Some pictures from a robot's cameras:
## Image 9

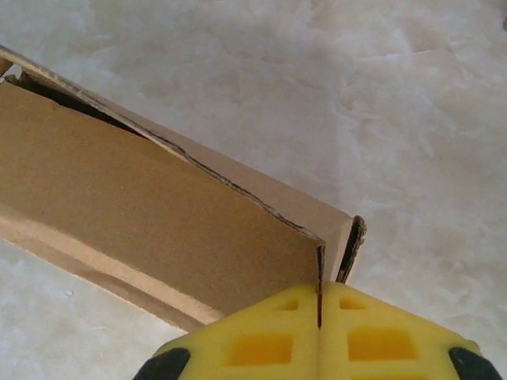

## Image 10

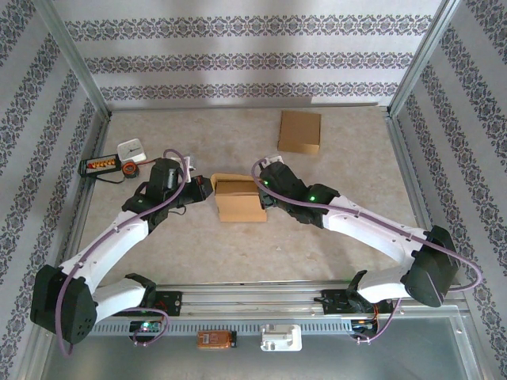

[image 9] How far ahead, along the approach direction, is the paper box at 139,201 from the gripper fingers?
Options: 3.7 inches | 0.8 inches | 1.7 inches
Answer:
1.7 inches
